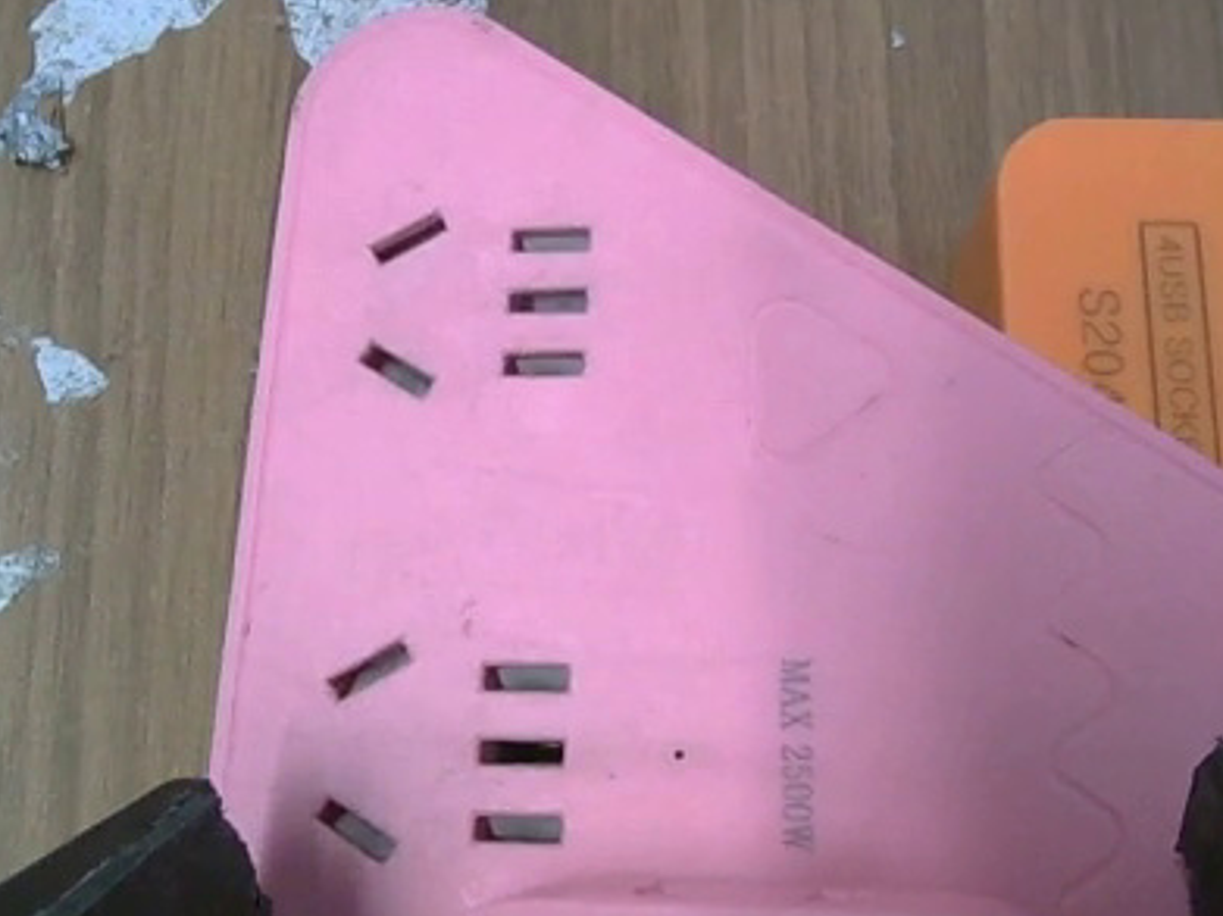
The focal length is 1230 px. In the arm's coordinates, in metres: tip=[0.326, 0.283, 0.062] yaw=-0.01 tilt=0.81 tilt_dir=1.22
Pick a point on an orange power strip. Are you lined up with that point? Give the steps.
Orange power strip: pixel (1205, 270)
Going straight down, the gripper lands at: (705, 842)
Offset right in the picture: about 0.066 m
Offset up in the picture: about 0.063 m
Picture right, in the arm's axes = (cos(yaw), sin(yaw)) = (cos(-0.01), sin(-0.01)) = (1.000, -0.010)
Picture up, in the arm's axes = (-sin(yaw), cos(yaw)) = (0.010, 1.000)
Move = offset right * picture right + offset up * picture up = 0.066 * (1.000, -0.010) + 0.063 * (0.010, 1.000) = (0.067, 0.062) m
New position = tip + move = (0.326, 0.283) + (0.067, 0.062) = (0.393, 0.345) m
Distance to move = sqrt(0.067^2 + 0.062^2) = 0.091 m
Lined up (within 0.02 m)? 0.091 >= 0.02, so no
